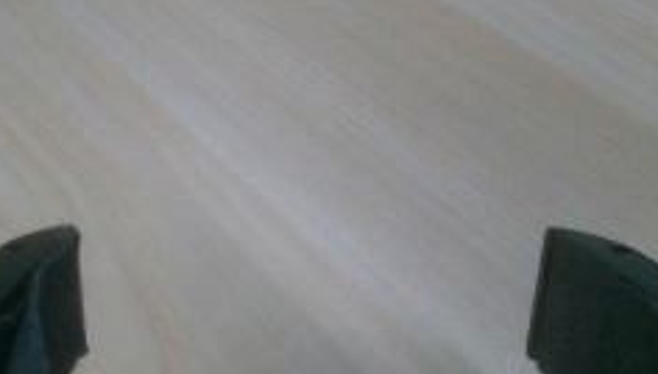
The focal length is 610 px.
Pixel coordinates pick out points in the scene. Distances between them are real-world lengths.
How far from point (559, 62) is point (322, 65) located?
0.205 feet

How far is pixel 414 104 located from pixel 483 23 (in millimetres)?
34

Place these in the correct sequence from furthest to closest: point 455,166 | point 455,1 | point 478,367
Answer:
point 455,1 → point 455,166 → point 478,367

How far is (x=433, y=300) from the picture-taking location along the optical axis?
13.8 centimetres

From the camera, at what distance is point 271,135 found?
0.161 m

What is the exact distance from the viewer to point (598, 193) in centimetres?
15.1

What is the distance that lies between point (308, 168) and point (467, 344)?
57mm

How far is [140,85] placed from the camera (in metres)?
0.172

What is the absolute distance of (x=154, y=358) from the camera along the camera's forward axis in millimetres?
132

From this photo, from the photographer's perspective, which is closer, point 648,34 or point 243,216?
point 243,216

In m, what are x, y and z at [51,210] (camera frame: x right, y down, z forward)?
(-0.073, 0.006, 0.152)

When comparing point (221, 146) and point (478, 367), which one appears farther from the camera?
point (221, 146)

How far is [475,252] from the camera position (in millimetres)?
144

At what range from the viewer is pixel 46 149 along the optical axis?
0.530ft

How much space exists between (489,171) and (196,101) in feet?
0.261

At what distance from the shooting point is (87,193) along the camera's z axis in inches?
6.06

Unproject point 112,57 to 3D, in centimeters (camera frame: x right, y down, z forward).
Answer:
(-6.5, -3.9, 17.7)

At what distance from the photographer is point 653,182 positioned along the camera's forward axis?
0.500 ft

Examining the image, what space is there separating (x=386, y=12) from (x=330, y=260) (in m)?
0.080

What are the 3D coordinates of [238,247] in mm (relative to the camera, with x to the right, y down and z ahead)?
(-22, 15, 146)

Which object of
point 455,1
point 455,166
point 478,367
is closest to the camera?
point 478,367

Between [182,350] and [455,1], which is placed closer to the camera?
[182,350]

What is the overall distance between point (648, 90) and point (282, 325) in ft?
0.361
